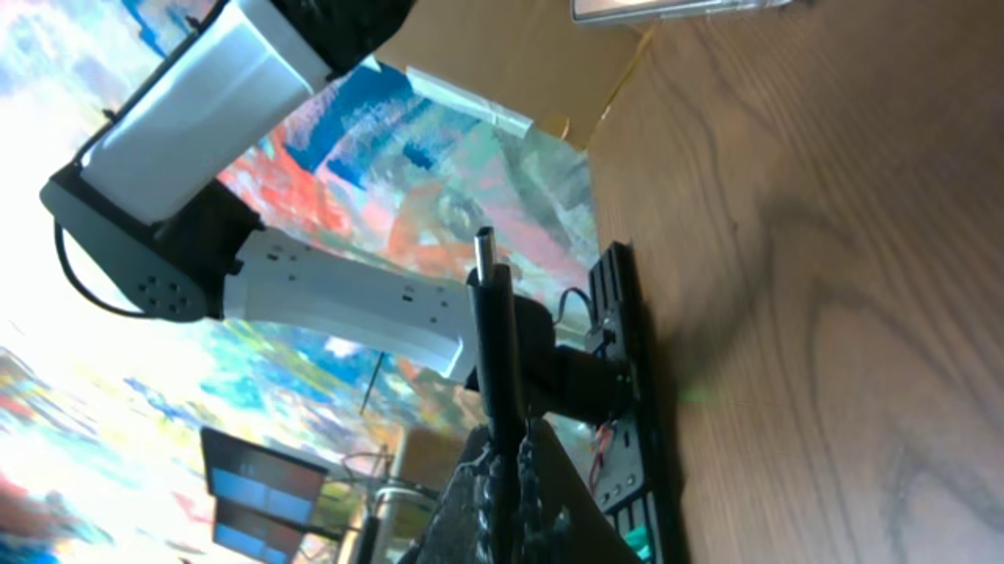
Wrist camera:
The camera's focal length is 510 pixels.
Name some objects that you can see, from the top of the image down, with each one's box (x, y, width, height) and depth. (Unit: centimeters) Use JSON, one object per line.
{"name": "colorful abstract painting", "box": [0, 0, 596, 564], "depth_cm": 175.0}
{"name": "cardboard box", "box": [376, 0, 266, 147], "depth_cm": 83.6}
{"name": "computer monitor", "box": [201, 428, 127, 100], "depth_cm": 154.6}
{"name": "computer monitor", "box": [213, 498, 91, 66], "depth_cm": 197.7}

